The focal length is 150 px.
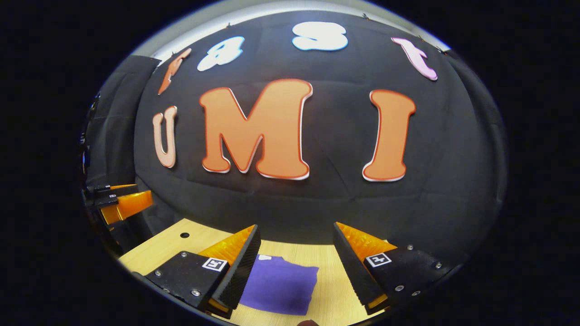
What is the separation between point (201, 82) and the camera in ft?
1.180

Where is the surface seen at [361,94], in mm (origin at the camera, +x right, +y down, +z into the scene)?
(187, -221, 307)

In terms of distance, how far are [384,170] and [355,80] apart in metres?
0.301

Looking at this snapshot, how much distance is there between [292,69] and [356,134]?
0.890 feet

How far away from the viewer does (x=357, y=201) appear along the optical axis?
41.5 centimetres

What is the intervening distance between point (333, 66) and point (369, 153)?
0.296 metres

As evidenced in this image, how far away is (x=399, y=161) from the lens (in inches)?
13.78

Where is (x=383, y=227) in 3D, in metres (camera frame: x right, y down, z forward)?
(0.363, 0.267, 0.443)

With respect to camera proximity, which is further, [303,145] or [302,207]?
[302,207]

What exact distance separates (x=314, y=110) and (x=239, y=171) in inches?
11.55

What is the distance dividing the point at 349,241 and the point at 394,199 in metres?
0.429

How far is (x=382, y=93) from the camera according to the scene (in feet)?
0.966

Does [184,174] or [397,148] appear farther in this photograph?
[184,174]

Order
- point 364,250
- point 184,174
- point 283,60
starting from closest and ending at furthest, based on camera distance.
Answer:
point 364,250 < point 283,60 < point 184,174

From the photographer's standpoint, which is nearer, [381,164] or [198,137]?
[381,164]

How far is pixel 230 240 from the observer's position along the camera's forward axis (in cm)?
10.4

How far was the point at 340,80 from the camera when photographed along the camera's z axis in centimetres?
30.4

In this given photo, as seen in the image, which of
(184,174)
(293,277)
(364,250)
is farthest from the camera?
(184,174)

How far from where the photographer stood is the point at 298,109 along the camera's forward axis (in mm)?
342

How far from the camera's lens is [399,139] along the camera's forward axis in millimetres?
328

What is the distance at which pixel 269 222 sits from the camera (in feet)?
1.618

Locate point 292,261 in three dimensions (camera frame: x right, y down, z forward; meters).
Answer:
(0.005, 0.409, 0.454)

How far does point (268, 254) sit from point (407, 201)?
0.585 meters
